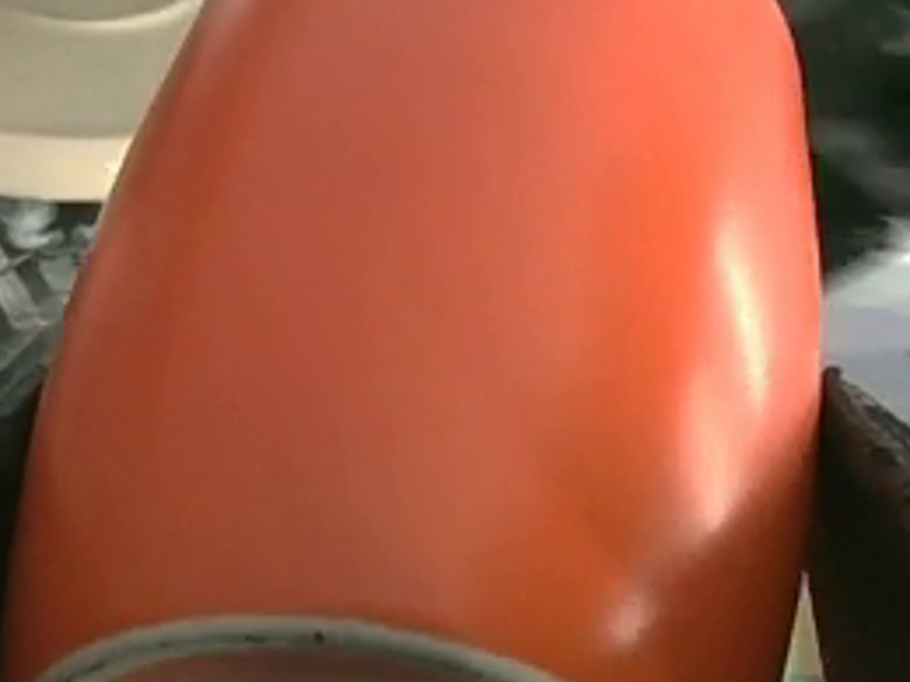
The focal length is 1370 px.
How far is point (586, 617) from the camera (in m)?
0.09
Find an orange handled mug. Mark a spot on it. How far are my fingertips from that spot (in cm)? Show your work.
Where the fingertips would meet: at (442, 400), depth ≈ 14.9 cm
Orange handled mug: at (439, 386), depth ≈ 9.9 cm
Ahead = object depth - fingertip depth = 9.9 - 14.9 = -5.0 cm
Right of the fingertips ≈ 0.0 cm
Down from the fingertips ≈ -0.7 cm
Distance = √(ahead² + right² + down²) = √((-5.0)² + 0.0² + (-0.7)²) = 5.0 cm
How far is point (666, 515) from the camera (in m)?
0.10
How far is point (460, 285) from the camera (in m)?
0.10
